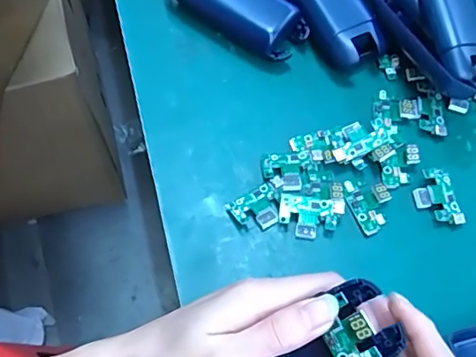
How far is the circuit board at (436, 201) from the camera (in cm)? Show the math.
Opposite edges: (429, 169), (452, 226)
Actual size ≈ 4.0 cm
Size in pixels = sqrt((452 - 429)^2 + (226 - 169)^2) = 61 px
Focal length ≈ 510 px
Depth = focal length * actual size / size in pixels = 510 * 4.0 / 61 = 33.4 cm
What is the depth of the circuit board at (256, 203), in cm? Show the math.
Opposite edges: (234, 223), (279, 197)
Actual size ≈ 3.4 cm
Size in pixels = sqrt((279 - 234)^2 + (223 - 197)^2) = 52 px
Depth = focal length * actual size / size in pixels = 510 * 3.4 / 52 = 33.3 cm
